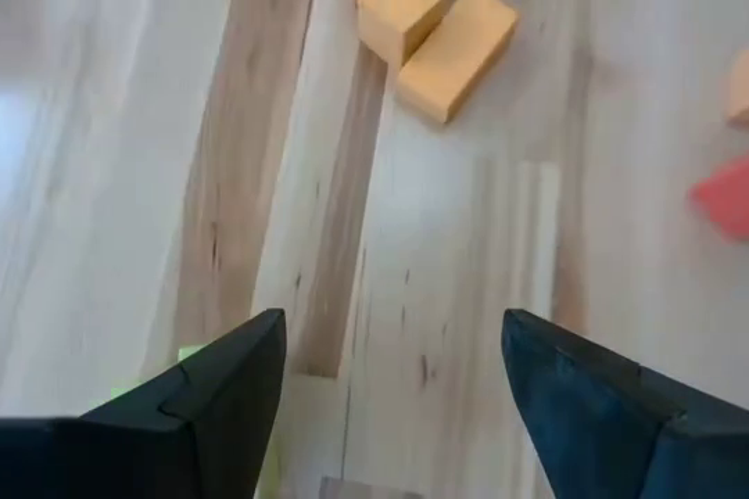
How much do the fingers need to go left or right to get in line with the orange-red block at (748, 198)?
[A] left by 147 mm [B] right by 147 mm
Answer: [B]
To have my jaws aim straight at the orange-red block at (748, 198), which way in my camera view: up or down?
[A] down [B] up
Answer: [B]
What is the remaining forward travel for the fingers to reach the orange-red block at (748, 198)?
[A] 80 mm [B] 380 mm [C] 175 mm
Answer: [A]
